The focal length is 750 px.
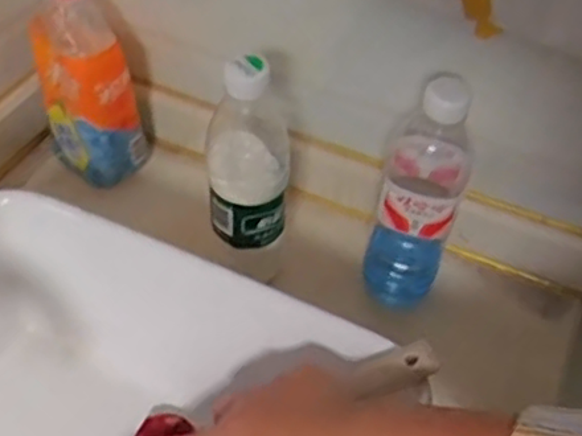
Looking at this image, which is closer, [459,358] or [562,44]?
[562,44]

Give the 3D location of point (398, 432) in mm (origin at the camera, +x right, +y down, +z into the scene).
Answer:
(58, 116, 410)

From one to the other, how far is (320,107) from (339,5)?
115mm

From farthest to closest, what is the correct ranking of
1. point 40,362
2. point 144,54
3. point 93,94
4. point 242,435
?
point 144,54 > point 93,94 > point 40,362 > point 242,435

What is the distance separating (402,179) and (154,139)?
29.4 centimetres

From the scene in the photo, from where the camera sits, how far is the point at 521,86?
0.55m

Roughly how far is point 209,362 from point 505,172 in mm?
297

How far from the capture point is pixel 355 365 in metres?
0.48

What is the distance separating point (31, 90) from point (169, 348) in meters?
0.34

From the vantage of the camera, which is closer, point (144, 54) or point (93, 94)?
point (93, 94)

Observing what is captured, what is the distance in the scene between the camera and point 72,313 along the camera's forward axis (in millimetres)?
576

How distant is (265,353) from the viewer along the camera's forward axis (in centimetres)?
52.9

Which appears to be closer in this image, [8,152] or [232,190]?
[232,190]

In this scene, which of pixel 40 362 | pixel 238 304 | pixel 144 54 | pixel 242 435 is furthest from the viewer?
pixel 144 54

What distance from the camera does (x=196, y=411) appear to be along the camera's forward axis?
55.8 centimetres

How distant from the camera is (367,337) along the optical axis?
495mm

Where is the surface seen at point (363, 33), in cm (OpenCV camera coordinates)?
(5.8, -14.9, 59.4)

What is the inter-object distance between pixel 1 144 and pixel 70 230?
0.25m

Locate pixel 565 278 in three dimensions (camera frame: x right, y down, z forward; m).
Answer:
(0.245, 0.053, 0.668)

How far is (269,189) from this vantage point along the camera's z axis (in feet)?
1.94

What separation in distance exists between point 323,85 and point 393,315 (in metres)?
0.21

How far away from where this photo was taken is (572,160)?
58.9 centimetres

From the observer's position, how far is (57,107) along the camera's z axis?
2.286 ft
